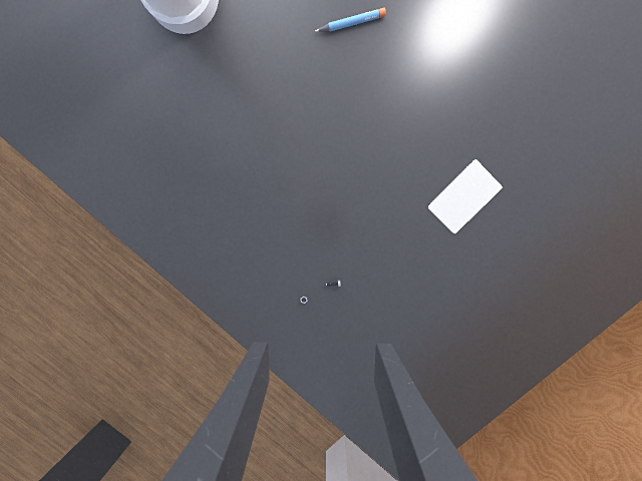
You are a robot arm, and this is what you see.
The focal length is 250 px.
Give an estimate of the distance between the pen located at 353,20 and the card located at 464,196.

0.259 m

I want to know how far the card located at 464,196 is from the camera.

0.334 m

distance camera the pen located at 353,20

0.299 m

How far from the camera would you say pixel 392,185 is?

0.334 m

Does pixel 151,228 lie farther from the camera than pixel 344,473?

no

